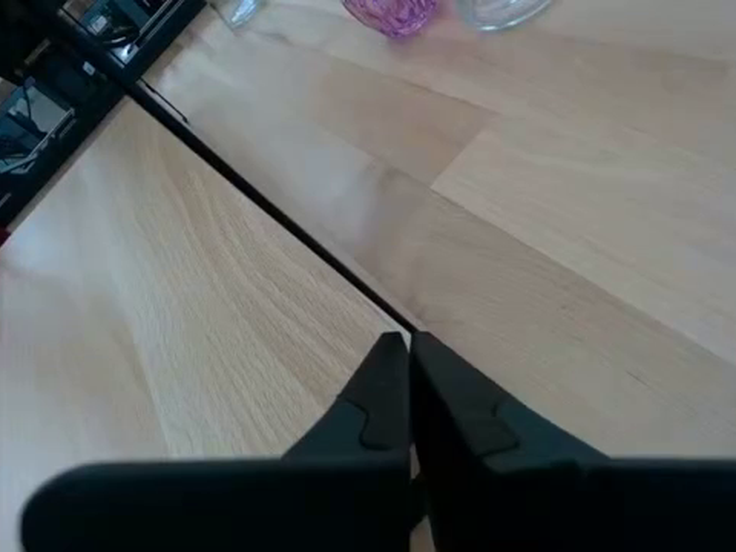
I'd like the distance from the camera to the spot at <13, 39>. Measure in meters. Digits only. 0.531
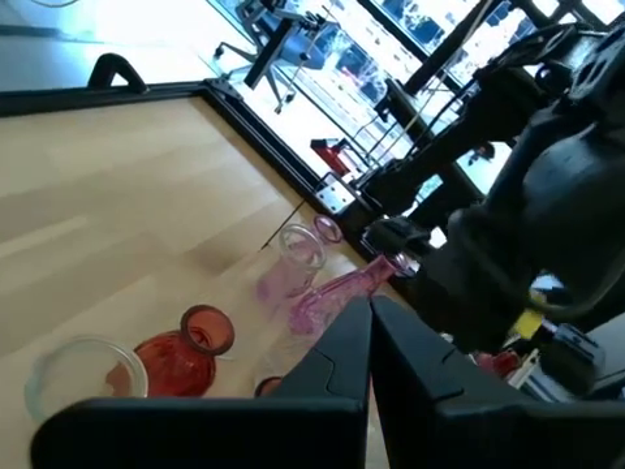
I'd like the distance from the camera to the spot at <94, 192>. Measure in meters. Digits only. 0.488
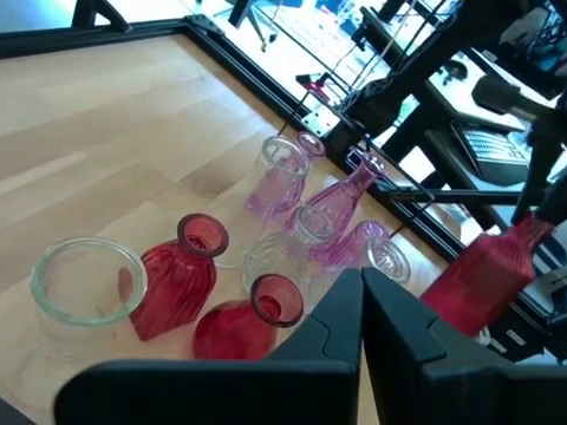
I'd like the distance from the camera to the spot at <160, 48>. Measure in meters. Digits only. 0.673
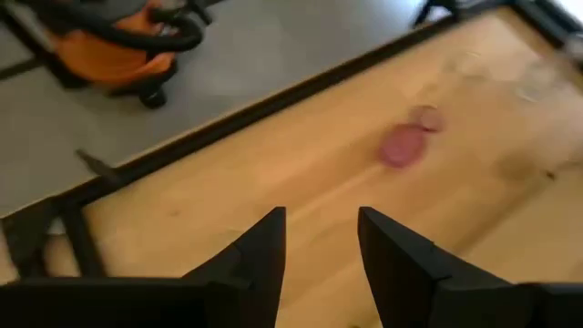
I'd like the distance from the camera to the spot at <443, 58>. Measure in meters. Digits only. 0.531
